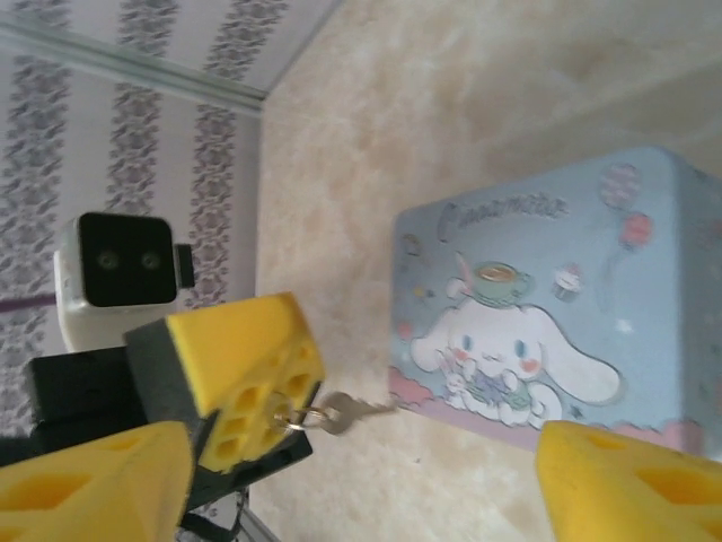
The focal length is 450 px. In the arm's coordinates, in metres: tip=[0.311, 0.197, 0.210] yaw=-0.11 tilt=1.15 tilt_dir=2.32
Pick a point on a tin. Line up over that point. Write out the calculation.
Tin: at (542, 316)
Where the gripper would land: (662, 407)
Error right in the image ≈ -0.045 m
Error up in the image ≈ 0.036 m
Image right, in the arm's axes = (cos(yaw), sin(yaw)) = (cos(-0.11), sin(-0.11)) = (0.994, -0.110)
Image up, in the arm's axes = (-sin(yaw), cos(yaw)) = (0.110, 0.994)
Move = error right × image right + error up × image up = -0.045 × (0.994, -0.110) + 0.036 × (0.110, 0.994) = (-0.041, 0.041) m
New position = tip + move = (0.311, 0.197) + (-0.041, 0.041) = (0.270, 0.238) m
Distance to move = √((-0.041)² + 0.041²) = 0.058 m
Lined up to begin with (within 0.02 m)? 0.058 ≥ 0.02, so no
